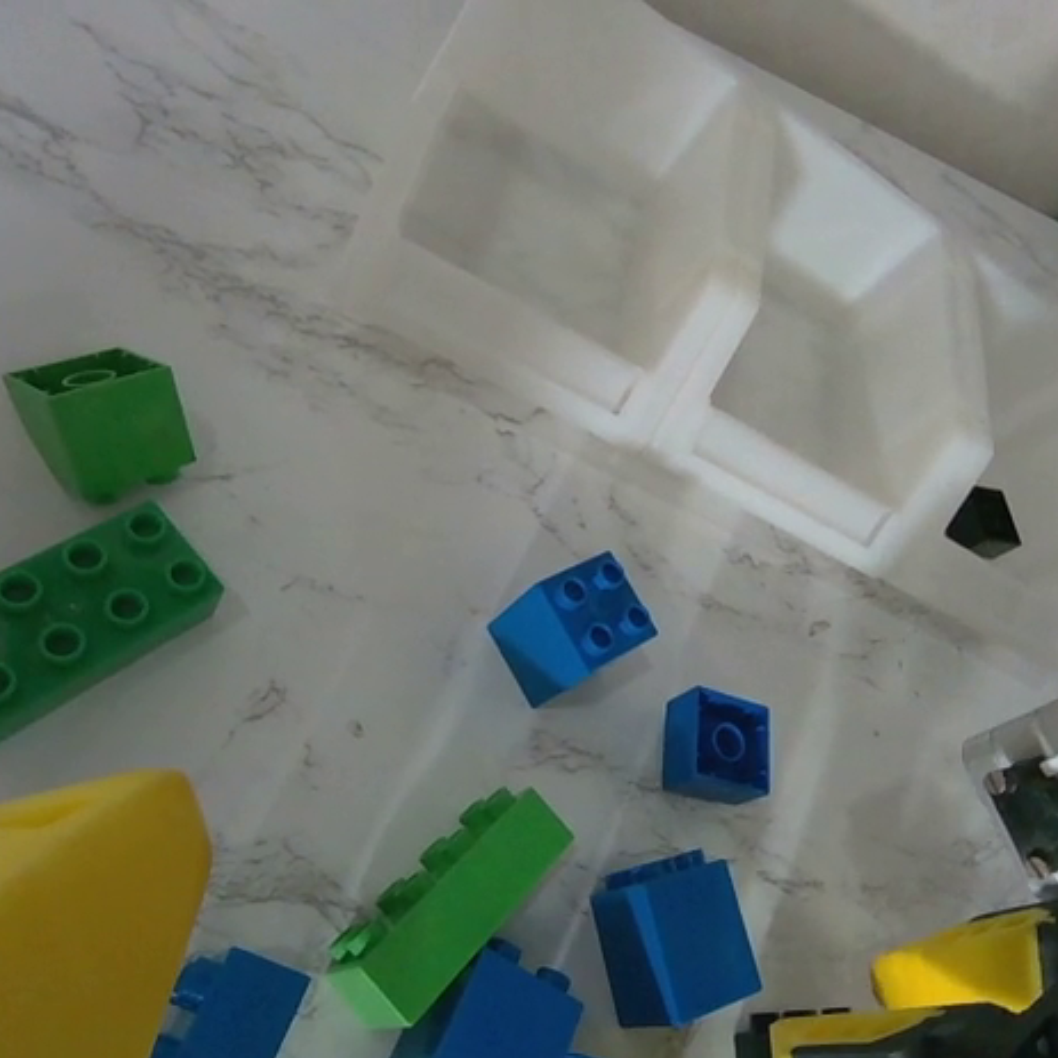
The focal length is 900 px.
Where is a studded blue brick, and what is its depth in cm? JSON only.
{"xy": [583, 615], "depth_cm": 27.3}
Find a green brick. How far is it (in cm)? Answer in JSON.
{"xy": [396, 960], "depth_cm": 21.1}
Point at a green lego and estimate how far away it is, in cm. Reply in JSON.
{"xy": [19, 640], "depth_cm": 20.5}
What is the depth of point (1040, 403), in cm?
49.6
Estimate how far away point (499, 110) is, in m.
0.408
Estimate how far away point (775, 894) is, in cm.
31.5
